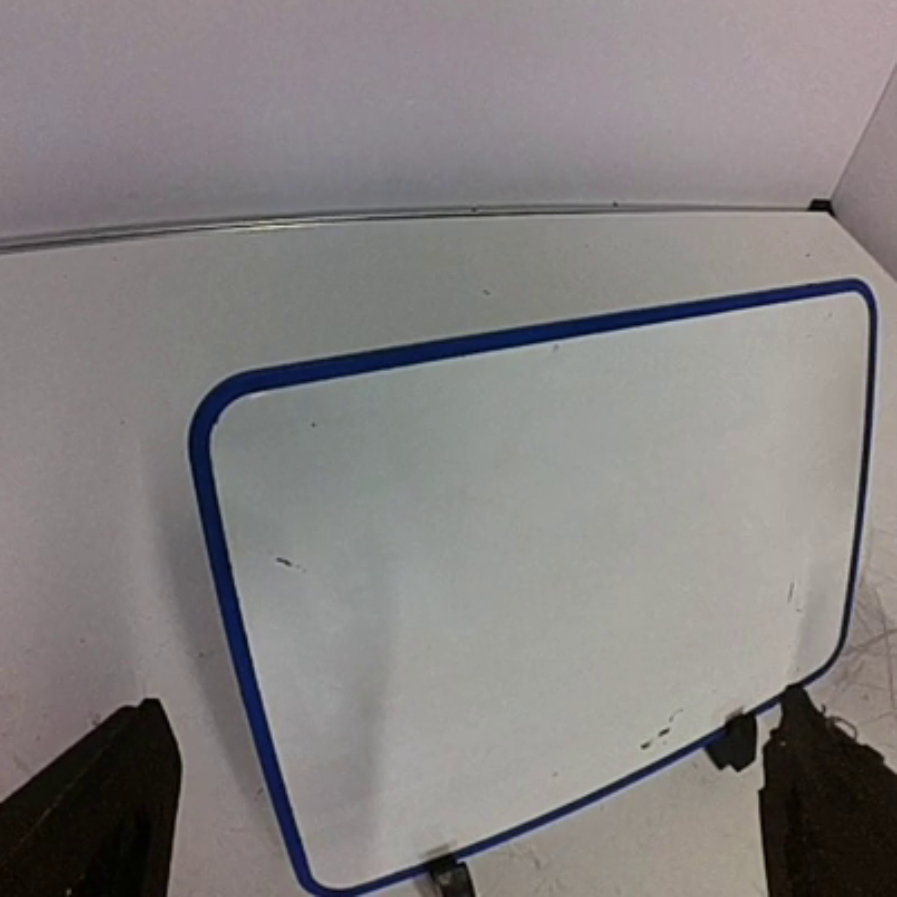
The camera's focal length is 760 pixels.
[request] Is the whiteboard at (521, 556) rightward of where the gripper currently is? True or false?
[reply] True.
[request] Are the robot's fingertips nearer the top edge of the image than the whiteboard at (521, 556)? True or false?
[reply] False.
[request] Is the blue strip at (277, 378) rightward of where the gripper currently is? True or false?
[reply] False.
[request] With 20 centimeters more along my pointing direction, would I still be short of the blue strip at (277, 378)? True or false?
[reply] False.
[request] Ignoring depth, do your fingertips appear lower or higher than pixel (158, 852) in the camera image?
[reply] Higher.
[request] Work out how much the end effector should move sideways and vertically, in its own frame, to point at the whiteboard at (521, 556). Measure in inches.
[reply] Right 0.6 inches; down 3.0 inches.
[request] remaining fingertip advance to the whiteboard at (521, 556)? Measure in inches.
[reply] ~5.3 inches.
